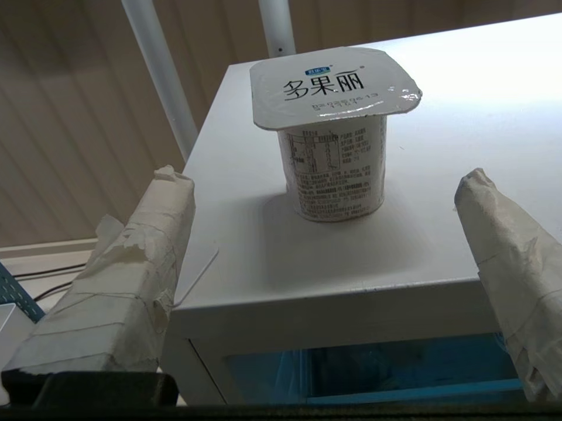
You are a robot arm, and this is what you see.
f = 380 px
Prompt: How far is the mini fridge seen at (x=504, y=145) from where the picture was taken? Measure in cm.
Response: About 20 centimeters.

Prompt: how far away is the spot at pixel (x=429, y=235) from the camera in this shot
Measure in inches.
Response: About 6 inches.

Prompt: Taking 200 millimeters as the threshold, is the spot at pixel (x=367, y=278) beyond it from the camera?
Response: Nope.

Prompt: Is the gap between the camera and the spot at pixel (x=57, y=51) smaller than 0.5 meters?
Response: Nope.

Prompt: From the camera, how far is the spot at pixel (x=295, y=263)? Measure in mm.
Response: About 158 millimeters.

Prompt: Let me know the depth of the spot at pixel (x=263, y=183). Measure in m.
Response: About 0.21 meters.

